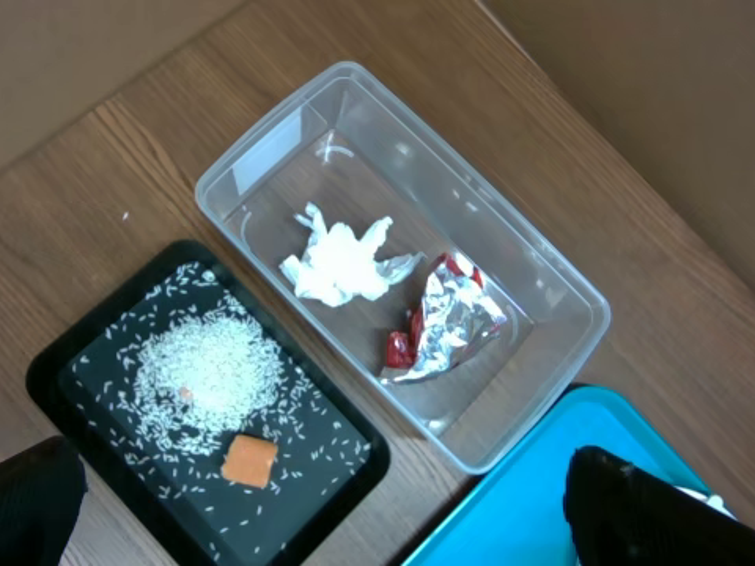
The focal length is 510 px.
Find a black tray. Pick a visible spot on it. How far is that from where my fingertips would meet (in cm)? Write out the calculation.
Where the fingertips would meet: pixel (320, 465), depth: about 9.5 cm
Black tray: pixel (280, 518), depth: about 44.7 cm
Forward = object depth - fingertip depth = 44.7 - 9.5 = 35.2 cm
Right of the fingertips: about -3.8 cm
Down from the fingertips: about 17.1 cm
Straight-line distance = sqrt(forward^2 + right^2 + down^2) = sqrt(35.2^2 + (-3.8)^2 + 17.1^2) = 39.3 cm
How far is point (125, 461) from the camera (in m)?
0.442
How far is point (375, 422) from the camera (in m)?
0.474
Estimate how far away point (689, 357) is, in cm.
52.2
